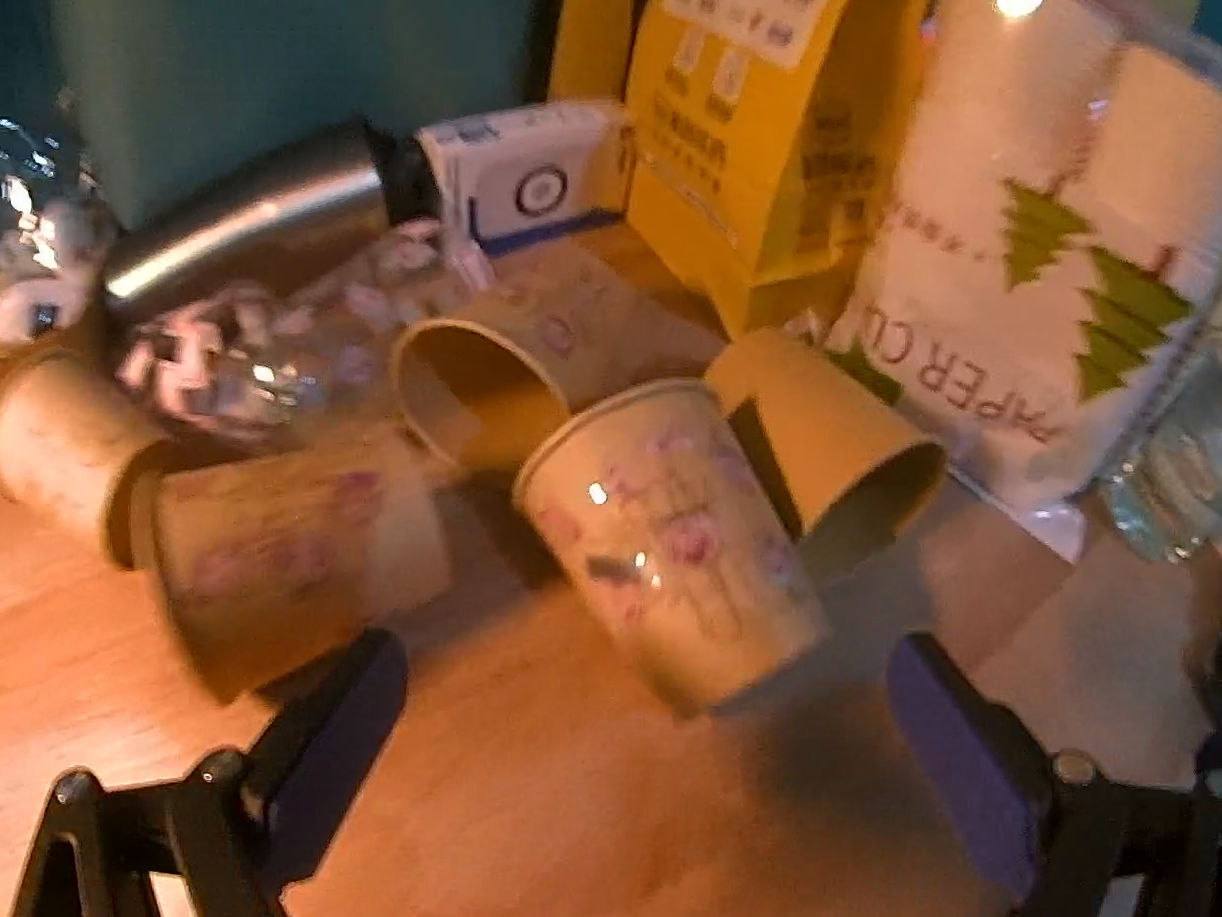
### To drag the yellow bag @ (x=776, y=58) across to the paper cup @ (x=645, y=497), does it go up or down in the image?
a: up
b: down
b

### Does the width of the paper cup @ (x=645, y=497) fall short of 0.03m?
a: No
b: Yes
a

